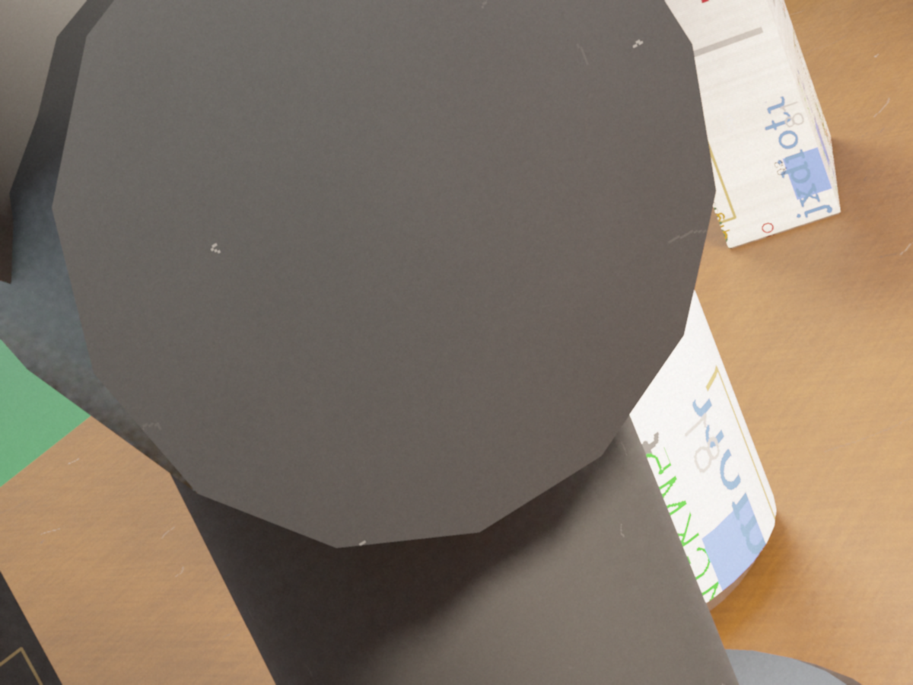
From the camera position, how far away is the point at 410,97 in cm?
20.9

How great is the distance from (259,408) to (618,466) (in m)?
0.062

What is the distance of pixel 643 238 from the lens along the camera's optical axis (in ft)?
0.735

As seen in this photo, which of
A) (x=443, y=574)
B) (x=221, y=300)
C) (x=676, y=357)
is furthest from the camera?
(x=676, y=357)

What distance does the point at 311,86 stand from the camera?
0.668 ft

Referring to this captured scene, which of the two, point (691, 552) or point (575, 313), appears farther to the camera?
point (691, 552)

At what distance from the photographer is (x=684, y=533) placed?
390 mm

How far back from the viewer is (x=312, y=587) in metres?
0.240

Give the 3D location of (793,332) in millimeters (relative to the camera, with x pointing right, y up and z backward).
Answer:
(95, 3, -525)

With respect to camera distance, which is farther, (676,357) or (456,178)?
(676,357)

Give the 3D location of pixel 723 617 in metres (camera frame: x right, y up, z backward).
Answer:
(0.057, -0.059, -0.399)

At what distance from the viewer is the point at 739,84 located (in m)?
0.585

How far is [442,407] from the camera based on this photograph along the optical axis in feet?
0.708

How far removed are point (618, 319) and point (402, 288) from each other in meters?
0.029

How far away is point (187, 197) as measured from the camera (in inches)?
7.85

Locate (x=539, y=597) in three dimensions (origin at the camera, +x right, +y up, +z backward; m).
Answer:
(0.011, -0.033, -0.241)

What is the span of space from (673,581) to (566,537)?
25 mm

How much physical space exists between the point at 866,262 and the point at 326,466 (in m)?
0.368

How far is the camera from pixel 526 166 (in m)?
0.216

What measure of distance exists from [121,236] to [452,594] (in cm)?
6.9

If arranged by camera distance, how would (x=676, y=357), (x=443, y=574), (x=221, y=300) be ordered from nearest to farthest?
(x=221, y=300) → (x=443, y=574) → (x=676, y=357)
